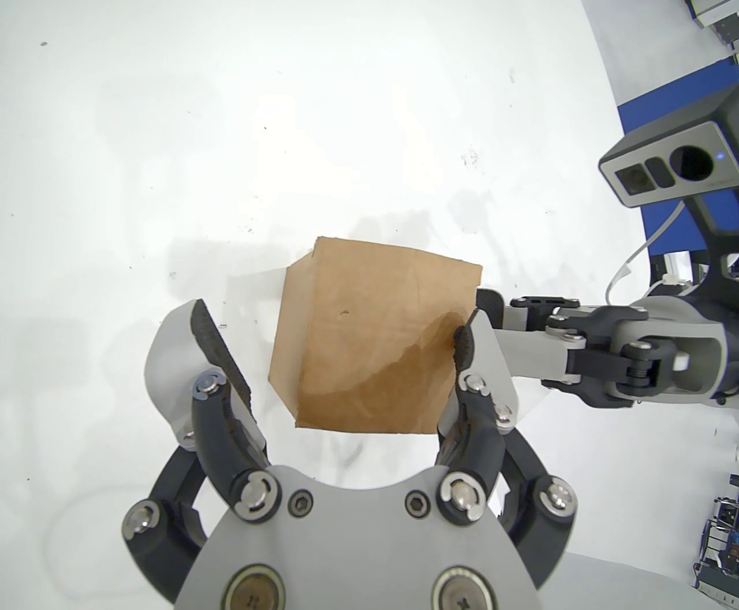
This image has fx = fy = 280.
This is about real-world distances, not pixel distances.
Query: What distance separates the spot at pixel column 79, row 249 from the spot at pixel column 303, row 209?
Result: They're about 130 millimeters apart.
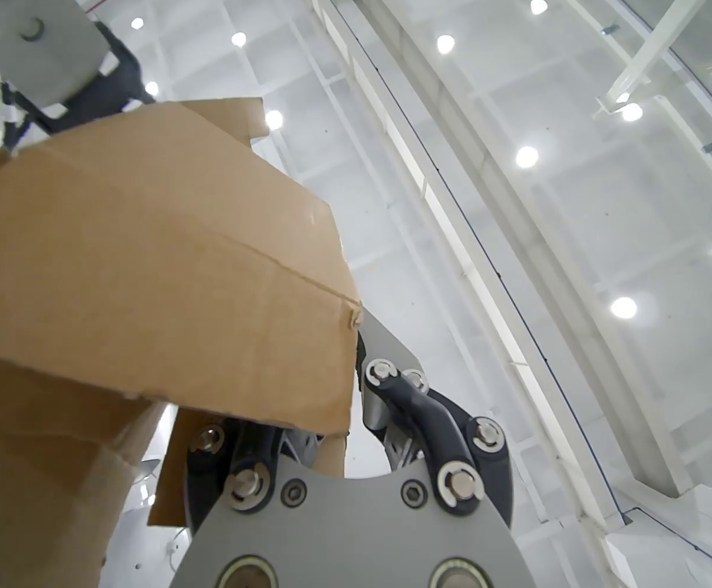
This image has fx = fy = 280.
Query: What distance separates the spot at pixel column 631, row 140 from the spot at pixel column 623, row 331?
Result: They're about 2540 millimeters apart.
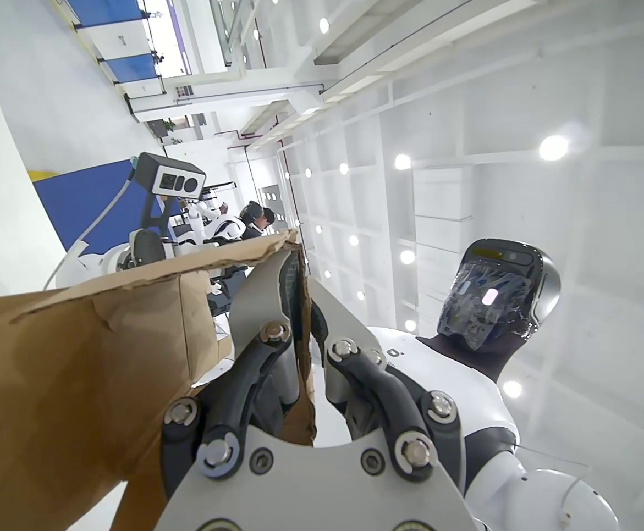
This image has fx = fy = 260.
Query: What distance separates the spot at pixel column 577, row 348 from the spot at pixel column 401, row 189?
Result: They're about 4561 millimeters apart.
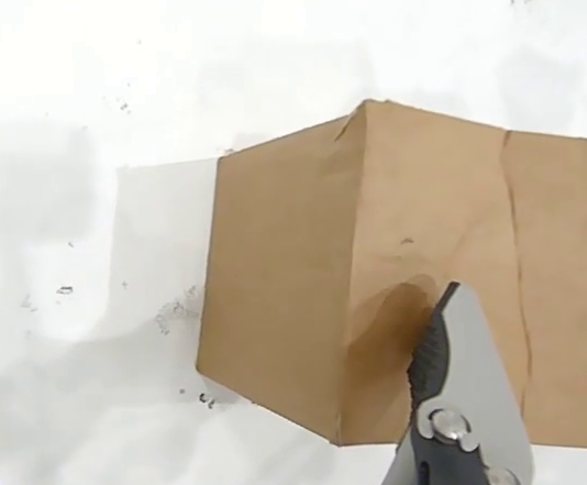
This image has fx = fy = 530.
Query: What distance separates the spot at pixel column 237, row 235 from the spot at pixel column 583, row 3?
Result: They're about 271 millimeters apart.
